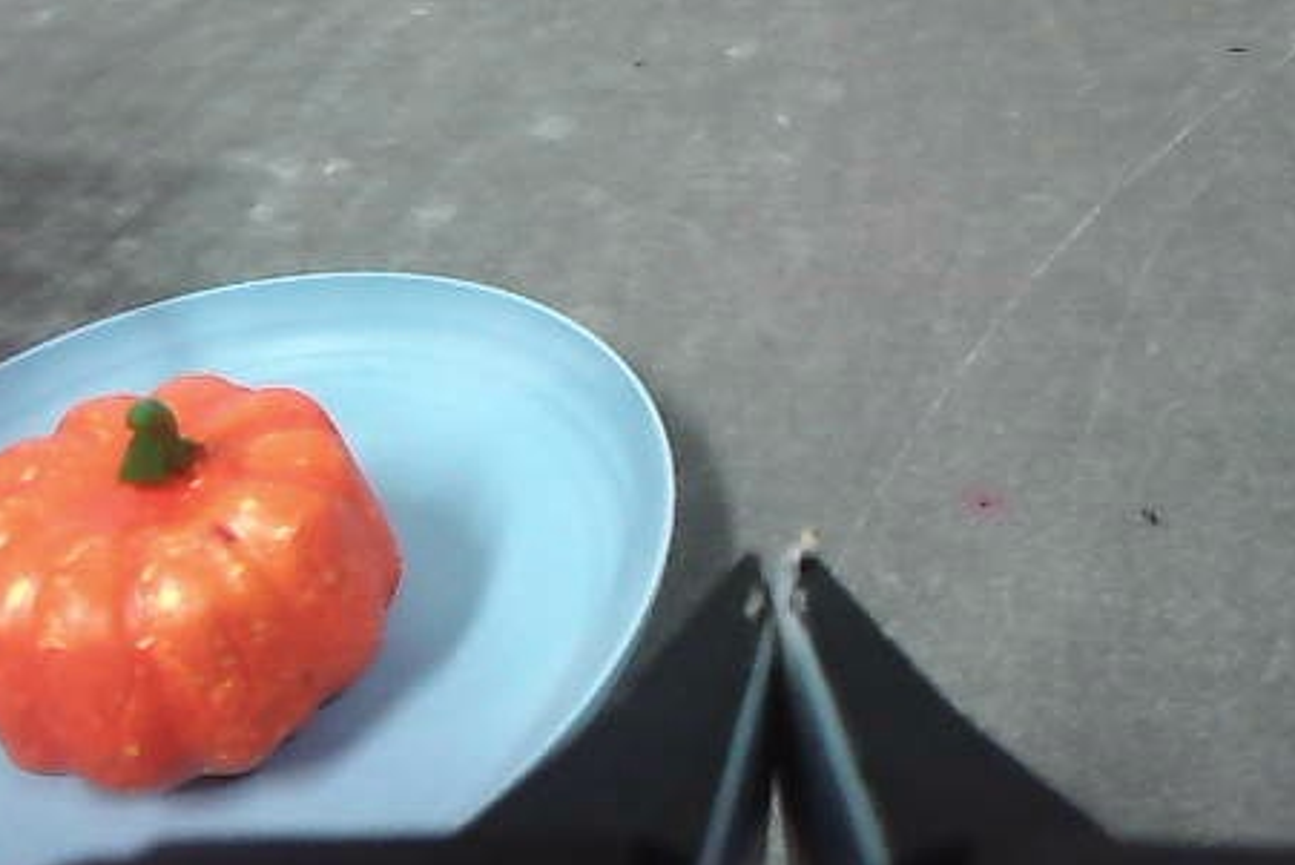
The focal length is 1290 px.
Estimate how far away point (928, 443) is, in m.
0.32
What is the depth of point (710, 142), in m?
0.45
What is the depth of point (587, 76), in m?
0.50
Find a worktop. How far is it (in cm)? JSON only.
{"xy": [1216, 228], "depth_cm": 38.1}
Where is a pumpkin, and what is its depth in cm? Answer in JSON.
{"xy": [170, 579], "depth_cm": 22.3}
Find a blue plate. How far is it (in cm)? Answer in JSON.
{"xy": [541, 487], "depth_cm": 30.8}
